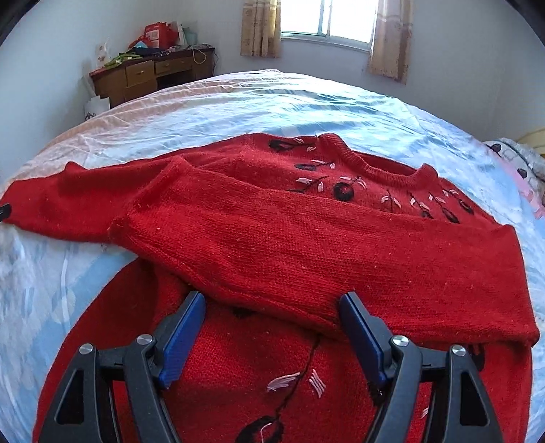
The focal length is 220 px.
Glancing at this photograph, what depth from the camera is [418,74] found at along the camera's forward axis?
4.048 feet

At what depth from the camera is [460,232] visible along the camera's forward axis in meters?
0.159

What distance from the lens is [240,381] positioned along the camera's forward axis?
3.08 inches

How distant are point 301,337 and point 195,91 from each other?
2.004 ft

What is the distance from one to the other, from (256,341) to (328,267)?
59 millimetres

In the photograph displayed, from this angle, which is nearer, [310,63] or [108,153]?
[108,153]

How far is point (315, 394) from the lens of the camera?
7.5 centimetres

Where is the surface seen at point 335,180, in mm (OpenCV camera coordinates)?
(60, -40, 206)

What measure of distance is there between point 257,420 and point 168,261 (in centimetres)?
9.1

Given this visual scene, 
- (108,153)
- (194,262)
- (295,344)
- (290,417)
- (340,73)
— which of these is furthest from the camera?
(340,73)

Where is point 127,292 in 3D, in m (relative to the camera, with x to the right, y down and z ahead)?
(-0.084, 0.039, 0.104)

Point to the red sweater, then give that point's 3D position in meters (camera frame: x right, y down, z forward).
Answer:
[305,247], at (0.020, 0.016, 0.135)

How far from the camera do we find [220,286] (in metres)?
0.109

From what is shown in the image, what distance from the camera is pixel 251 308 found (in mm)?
104

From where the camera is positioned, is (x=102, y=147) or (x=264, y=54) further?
(x=264, y=54)

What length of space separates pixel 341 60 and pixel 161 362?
215.6 centimetres

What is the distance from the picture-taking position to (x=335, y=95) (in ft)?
1.895

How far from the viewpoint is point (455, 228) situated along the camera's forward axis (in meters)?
0.162

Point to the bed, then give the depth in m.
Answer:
(233, 110), 0.385 m
